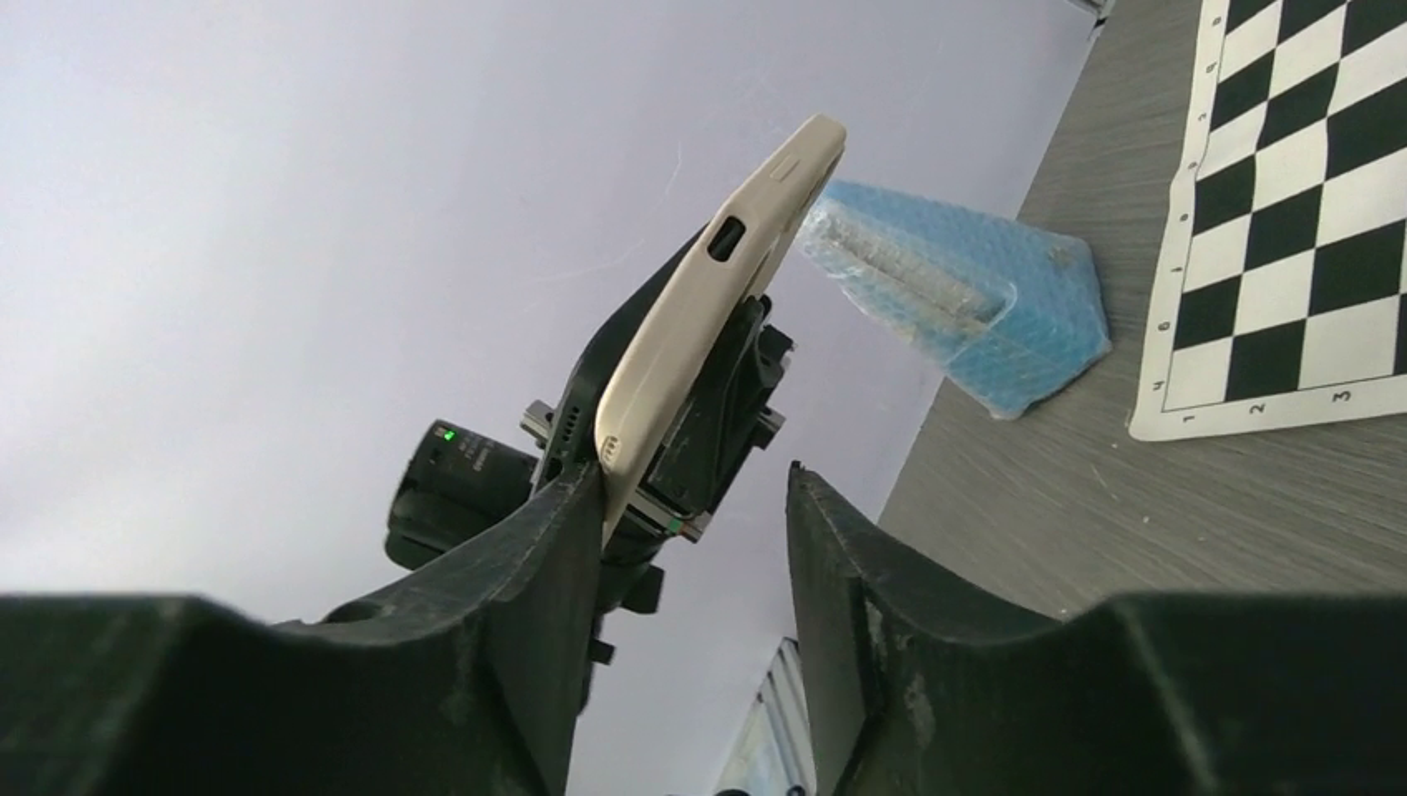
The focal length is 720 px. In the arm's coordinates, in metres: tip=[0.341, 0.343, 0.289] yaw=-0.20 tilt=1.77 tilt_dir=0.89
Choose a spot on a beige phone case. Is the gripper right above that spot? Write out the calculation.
Beige phone case: pixel (730, 264)
Going straight down, the gripper lands: right of the picture
Gap right in the picture ~ 0.040 m, ignoring height (the point only appears left of the landing spot because of the viewpoint)
Gap up in the picture ~ 0.024 m
Picture right, in the arm's axes = (cos(yaw), sin(yaw)) = (cos(-0.20), sin(-0.20)) = (0.980, -0.199)
Picture up, in the arm's axes = (-sin(yaw), cos(yaw)) = (0.199, 0.980)
Move = gap right * picture right + gap up * picture up = 0.040 * (0.980, -0.199) + 0.024 * (0.199, 0.980) = (0.044, 0.016) m
Target = tip + move = (0.341, 0.343) + (0.044, 0.016) = (0.385, 0.359) m
Length of the move = sqrt(0.044**2 + 0.016**2) = 0.047 m
Lined up (within 0.02 m)? 0.047 >= 0.02, so no
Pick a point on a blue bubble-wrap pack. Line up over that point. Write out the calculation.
Blue bubble-wrap pack: pixel (979, 282)
Going straight down, the gripper lands: right of the picture
Gap right in the picture ~ 0.050 m, ignoring height (the point only appears left of the landing spot because of the viewpoint)
Gap up in the picture ~ 0.323 m
Picture right, in the arm's axes = (cos(yaw), sin(yaw)) = (cos(-0.20), sin(-0.20)) = (0.980, -0.199)
Picture up, in the arm's axes = (-sin(yaw), cos(yaw)) = (0.199, 0.980)
Move = gap right * picture right + gap up * picture up = 0.050 * (0.980, -0.199) + 0.323 * (0.199, 0.980) = (0.113, 0.307) m
Target = tip + move = (0.341, 0.343) + (0.113, 0.307) = (0.454, 0.650) m
Length of the move = sqrt(0.113**2 + 0.307**2) = 0.327 m
Lined up before moving (within 0.02 m)? 0.327 >= 0.02, so no
